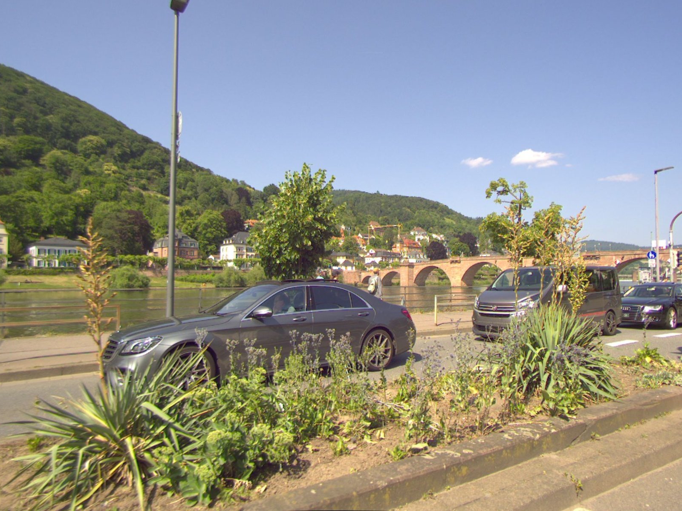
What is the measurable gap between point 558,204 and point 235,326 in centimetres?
1864

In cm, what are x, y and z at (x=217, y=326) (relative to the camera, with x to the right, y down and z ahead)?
(-167, 92, 563)

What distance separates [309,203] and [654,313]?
446 inches

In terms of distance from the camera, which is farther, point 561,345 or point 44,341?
point 44,341

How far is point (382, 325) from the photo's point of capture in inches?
295

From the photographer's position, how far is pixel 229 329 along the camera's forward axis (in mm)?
5724

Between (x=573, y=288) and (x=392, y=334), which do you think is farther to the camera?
(x=392, y=334)

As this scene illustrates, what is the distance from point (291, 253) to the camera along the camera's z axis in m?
12.4

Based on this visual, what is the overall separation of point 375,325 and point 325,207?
21.9 feet

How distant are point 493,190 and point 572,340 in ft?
58.3

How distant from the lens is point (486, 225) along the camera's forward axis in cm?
2115

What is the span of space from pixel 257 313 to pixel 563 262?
395 centimetres

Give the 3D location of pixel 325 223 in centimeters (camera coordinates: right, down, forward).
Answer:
(-50, -96, 1323)

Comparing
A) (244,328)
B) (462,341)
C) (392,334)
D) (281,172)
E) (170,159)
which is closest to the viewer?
(244,328)

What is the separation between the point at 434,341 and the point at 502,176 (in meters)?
12.8

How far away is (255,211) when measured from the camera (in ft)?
44.5

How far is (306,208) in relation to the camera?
41.1 ft

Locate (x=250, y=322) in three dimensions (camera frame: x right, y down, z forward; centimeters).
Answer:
(-127, 91, 587)

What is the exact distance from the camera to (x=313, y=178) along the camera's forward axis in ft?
44.2

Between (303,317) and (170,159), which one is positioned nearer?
(303,317)

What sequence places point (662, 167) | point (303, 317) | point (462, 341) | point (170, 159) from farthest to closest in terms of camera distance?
1. point (662, 167)
2. point (462, 341)
3. point (170, 159)
4. point (303, 317)

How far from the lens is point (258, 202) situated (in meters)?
13.2

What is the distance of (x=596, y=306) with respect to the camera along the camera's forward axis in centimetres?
1156
